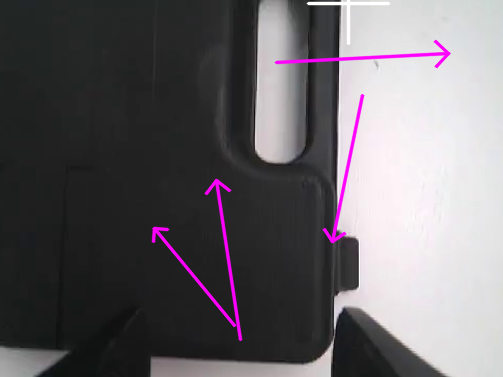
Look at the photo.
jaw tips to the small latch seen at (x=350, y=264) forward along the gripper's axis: 126 millimetres.
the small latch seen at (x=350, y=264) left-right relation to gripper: Right.
